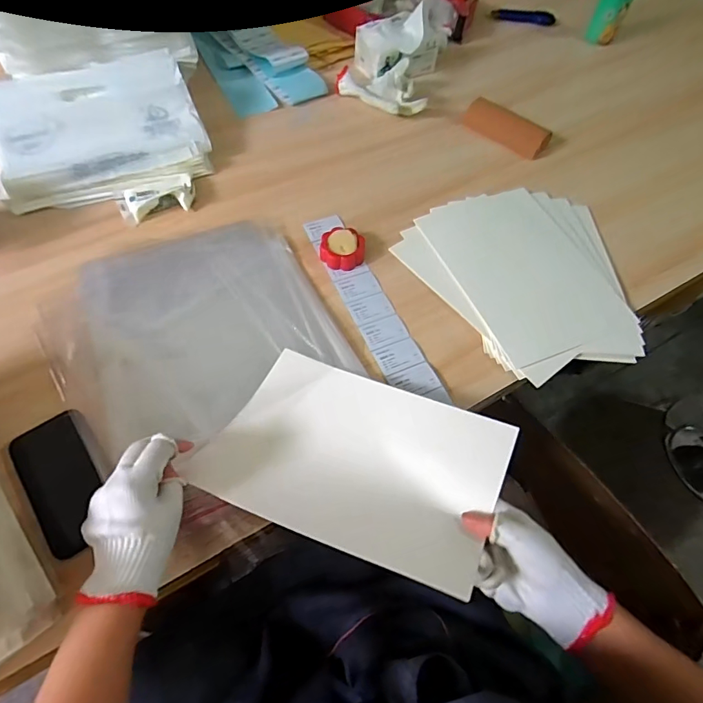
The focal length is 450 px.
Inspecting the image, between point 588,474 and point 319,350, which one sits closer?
point 319,350

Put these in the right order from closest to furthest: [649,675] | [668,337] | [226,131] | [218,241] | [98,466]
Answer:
[649,675] < [98,466] < [218,241] < [226,131] < [668,337]

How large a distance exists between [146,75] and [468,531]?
0.83 m

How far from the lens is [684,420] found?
1582 mm

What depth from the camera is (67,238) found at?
66.4cm

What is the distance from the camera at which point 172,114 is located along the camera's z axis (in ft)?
2.43

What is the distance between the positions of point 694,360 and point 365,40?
58.31 inches

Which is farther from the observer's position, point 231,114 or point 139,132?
point 231,114

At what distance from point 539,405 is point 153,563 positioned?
4.539 feet

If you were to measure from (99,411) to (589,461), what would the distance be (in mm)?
1464

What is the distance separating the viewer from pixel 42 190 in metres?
0.67

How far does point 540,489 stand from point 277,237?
2.663 feet

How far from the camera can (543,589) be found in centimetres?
38.2

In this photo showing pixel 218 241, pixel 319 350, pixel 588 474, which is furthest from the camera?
pixel 588 474

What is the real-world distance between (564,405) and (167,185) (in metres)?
1.36

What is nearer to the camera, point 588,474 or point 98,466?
point 98,466

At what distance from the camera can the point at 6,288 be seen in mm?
605

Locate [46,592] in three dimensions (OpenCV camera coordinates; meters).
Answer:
(-0.278, 0.221, 0.418)

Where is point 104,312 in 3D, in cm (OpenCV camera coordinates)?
(-32.2, -5.1, 59.9)

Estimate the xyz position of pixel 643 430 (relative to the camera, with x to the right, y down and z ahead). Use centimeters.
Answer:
(93.2, 25.4, 142.7)

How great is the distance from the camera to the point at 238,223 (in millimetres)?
686

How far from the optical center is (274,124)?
2.697ft

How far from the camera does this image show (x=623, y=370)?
4.905 feet
